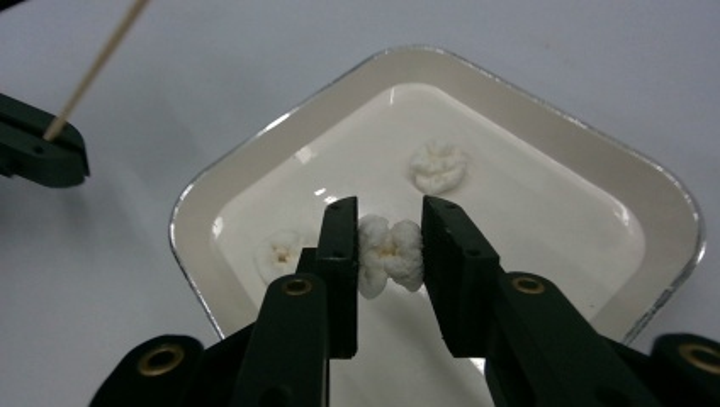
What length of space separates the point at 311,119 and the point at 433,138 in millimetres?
59

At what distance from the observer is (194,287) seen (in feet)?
0.438

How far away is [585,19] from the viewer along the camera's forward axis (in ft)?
0.657

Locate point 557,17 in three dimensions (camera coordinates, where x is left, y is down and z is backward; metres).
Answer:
(-0.111, -0.104, -0.205)

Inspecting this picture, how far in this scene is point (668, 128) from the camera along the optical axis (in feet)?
0.508

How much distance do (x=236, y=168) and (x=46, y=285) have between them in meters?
0.103

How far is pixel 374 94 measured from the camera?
0.191 m

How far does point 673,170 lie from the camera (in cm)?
14.5

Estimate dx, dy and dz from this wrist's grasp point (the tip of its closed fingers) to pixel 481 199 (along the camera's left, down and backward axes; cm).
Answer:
(-4.1, -0.8, -3.7)

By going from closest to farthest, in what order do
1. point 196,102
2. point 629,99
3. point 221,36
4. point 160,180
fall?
1. point 629,99
2. point 160,180
3. point 196,102
4. point 221,36

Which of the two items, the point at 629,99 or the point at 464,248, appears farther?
the point at 629,99

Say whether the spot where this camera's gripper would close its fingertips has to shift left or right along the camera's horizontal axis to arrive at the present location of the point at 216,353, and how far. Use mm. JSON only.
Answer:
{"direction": "left", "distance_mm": 32}

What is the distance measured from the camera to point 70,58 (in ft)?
0.906

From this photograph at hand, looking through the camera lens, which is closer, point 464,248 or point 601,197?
point 464,248

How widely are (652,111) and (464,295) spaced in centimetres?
15.1

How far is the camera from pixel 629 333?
0.330ft

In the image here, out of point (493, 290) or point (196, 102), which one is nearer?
point (493, 290)

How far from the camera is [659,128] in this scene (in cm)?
15.6

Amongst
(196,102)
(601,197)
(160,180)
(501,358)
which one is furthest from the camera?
(196,102)

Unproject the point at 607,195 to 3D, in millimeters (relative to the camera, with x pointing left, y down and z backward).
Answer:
(-95, -3, -140)

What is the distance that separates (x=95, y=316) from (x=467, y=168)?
170 millimetres

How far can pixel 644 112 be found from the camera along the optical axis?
161 mm

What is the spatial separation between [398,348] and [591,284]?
0.069 m

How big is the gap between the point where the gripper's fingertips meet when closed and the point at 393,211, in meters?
0.042

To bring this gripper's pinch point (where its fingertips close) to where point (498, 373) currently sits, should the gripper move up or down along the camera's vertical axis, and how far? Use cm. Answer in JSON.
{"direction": "down", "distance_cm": 2.4}

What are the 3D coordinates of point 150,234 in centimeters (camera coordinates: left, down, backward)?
(9.9, 1.5, -17.4)

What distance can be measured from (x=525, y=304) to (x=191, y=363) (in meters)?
0.054
